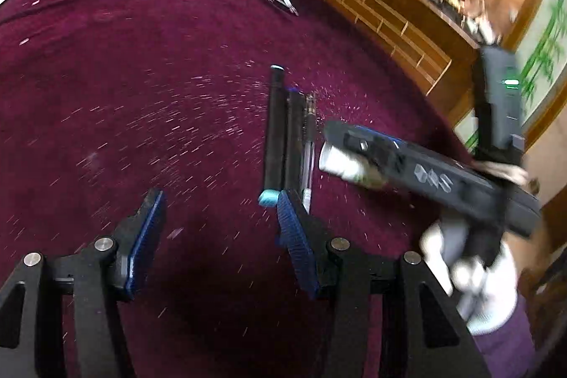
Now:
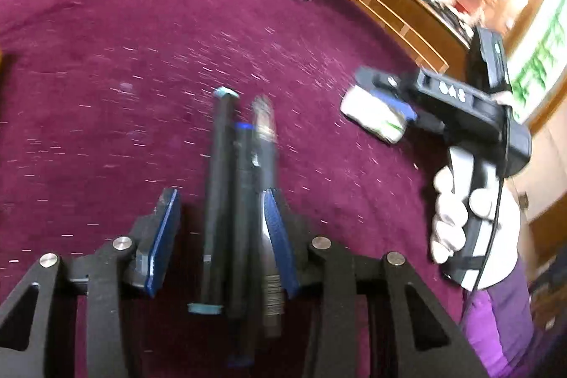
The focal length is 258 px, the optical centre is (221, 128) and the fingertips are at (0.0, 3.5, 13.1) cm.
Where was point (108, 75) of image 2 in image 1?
[76, 143]
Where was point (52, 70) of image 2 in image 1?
[24, 139]
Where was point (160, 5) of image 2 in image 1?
[132, 46]
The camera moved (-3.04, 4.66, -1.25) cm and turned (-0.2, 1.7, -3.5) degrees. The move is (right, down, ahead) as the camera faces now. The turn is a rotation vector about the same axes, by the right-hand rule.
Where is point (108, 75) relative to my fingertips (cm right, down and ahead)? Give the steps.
Same point in image 1: (76, 143)
Lens distortion: too large to triangulate
Estimated depth ≈ 18.8 cm
Right of the camera ≈ -9.0 cm
Down from the camera ≈ -4.2 cm
From the fingertips = (right, down, depth) − fingertips = (-9.0, -4.2, 18.8) − (0.0, 3.5, 13.1) = (-9.0, -7.7, 5.7) cm
Would closing now pinch that exact spot? no
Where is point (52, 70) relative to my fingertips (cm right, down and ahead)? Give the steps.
Same point in image 1: (24, 139)
Lens distortion: too large to triangulate
Estimated depth ≈ 17.6 cm
Right of the camera ≈ -14.0 cm
Down from the camera ≈ -4.8 cm
From the fingertips = (right, down, depth) − fingertips = (-14.0, -4.8, 17.6) − (0.0, 3.5, 13.1) = (-14.0, -8.3, 4.5) cm
Would closing now pinch that exact spot? no
